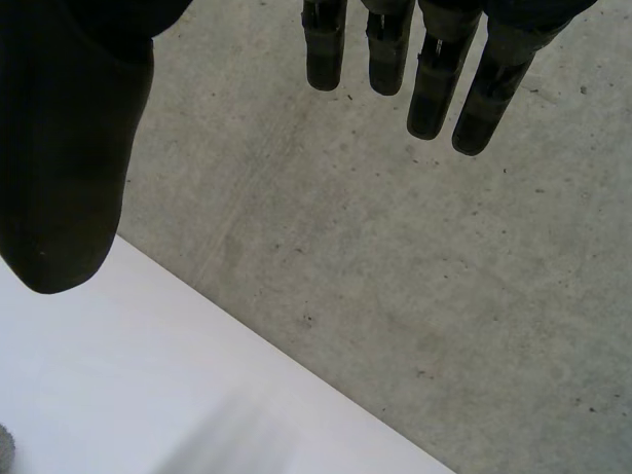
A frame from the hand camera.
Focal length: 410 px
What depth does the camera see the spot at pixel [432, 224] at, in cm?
About 63.8 cm
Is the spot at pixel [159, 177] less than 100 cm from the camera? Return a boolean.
True
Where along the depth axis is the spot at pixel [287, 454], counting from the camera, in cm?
About 50.0 cm
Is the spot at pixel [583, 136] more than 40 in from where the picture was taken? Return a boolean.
False
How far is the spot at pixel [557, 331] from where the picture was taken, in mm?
About 613 mm
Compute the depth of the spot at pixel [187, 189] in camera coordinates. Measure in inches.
About 28.4 in
